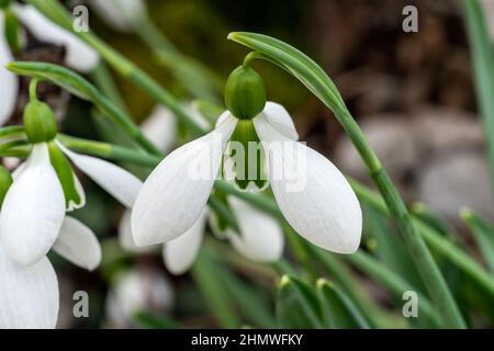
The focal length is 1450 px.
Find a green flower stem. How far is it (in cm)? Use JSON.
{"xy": [367, 155], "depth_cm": 22.1}
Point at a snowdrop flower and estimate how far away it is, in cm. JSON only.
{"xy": [204, 158], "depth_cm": 21.1}
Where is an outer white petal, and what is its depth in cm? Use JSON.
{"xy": [312, 193], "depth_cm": 20.9}
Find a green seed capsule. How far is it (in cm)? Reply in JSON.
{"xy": [245, 93], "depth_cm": 21.3}
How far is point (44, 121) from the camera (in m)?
0.227
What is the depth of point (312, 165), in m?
0.210
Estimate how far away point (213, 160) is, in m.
0.211
